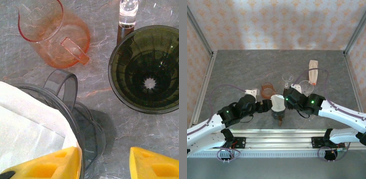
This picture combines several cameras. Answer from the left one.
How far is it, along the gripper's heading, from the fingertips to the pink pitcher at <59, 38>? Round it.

I'd say 17 cm.

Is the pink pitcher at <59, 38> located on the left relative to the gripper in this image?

yes

